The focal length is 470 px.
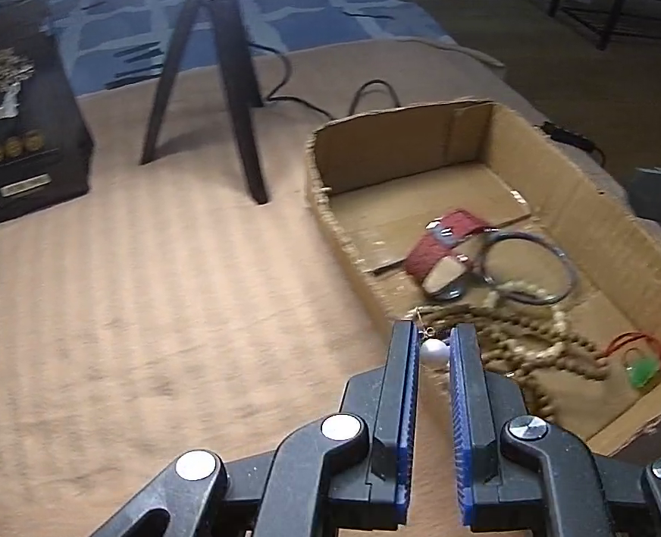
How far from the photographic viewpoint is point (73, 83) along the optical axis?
19.52 inches

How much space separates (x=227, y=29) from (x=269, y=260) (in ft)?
0.543

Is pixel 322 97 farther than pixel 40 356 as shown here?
Yes

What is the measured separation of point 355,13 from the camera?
63.6cm

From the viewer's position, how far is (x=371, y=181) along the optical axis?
0.355 meters

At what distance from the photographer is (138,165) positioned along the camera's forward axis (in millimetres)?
379

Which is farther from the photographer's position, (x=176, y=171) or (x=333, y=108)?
(x=333, y=108)

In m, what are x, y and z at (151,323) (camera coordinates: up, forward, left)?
(-0.037, 0.284, 0.116)

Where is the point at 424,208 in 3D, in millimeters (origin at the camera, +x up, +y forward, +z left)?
(45, 343, -70)

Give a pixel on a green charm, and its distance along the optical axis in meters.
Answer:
[643, 372], 0.243 meters

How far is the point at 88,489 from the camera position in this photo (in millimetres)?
214

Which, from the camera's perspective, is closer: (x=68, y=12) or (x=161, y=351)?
(x=161, y=351)

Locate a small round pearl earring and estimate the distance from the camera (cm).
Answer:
(432, 354), 14.0 cm

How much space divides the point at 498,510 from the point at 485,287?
0.809 feet

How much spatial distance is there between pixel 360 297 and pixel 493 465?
226 mm

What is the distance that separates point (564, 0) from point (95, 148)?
220.2 centimetres

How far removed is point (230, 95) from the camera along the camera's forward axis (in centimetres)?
32.2

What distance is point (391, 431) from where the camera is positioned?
8.3 cm

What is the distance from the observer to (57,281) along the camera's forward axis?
299 mm

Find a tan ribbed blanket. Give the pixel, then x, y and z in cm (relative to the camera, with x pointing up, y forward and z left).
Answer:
(48, 346), at (-5.5, 26.7, 18.9)
